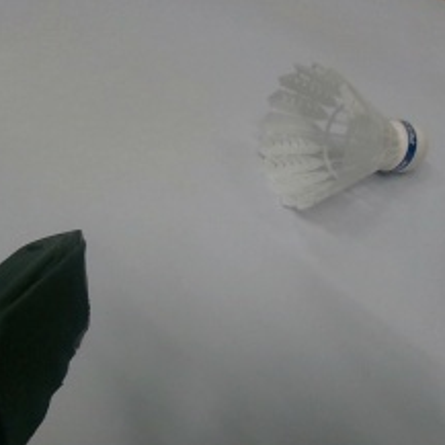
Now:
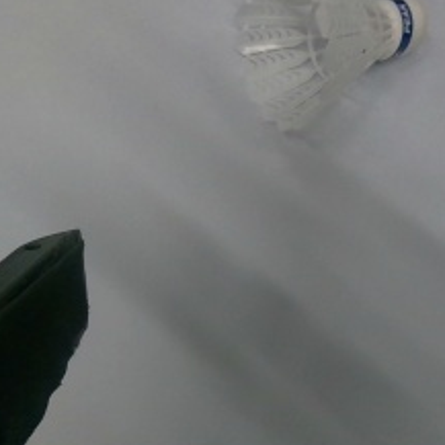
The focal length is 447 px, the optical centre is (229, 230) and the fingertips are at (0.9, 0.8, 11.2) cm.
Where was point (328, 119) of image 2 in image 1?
[343, 213]
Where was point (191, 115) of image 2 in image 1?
[214, 194]
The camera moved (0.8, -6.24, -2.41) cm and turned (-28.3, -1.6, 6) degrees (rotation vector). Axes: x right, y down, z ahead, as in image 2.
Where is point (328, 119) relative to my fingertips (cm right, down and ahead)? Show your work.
Same point in image 1: (343, 213)
Lens distortion: small
Without the rotation = (343, 213) rotated by (28.3, 1.6, -6) degrees = (361, -50)
Disparity in y = -50 − 119 = -169 px
Pixels from centre = -50 − 230 = -280 px
Depth = (focal length × move down − pixels from centre × move ahead) / disparity = (447 × (-6.24) − (-280) × (-2.41)) / (-169) = (-2789.28 − 674.8) / (-169) = -3464.08 / (-169) = 20.5 cm
Right of the camera = (x − centre x) × depth / focal length = (328 − 229) × 20.5 / 447 = 4.5 cm
Down from the camera = (y − centre y) × depth / focal length = (119 − 230) × 20.5 / 447 = -5.1 cm
Offset = (right, down, depth) − fingertips = (4.5, -5.1, 20.5) − (0.9, 0.8, 11.2) = (3.6, -5.9, 9.3) cm
Would closing now pinch that exact spot? no
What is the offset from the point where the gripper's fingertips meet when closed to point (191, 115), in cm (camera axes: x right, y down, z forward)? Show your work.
Same point in image 1: (214, 194)
Lens distortion: small
Without the rotation = (214, 194) rotated by (28.3, 1.6, -6) degrees = (208, -57)
Disparity in y = -57 − 115 = -172 px
Pixels from centre = -57 − 230 = -287 px
Depth = (focal length × move down − pixels from centre × move ahead) / disparity = (447 × (-6.24) − (-287) × (-2.41)) / (-172) = (-2789.28 − 691.67) / (-172) = -3480.95 / (-172) = 20.2 cm
Right of the camera = (x − centre x) × depth / focal length = (191 − 229) × 20.2 / 447 = -1.7 cm
Down from the camera = (y − centre y) × depth / focal length = (115 − 230) × 20.2 / 447 = -5.2 cm
Offset = (right, down, depth) − fingertips = (-1.7, -5.2, 20.2) − (0.9, 0.8, 11.2) = (-2.6, -6.0, 9.0) cm
Would closing now pinch that exact spot? no
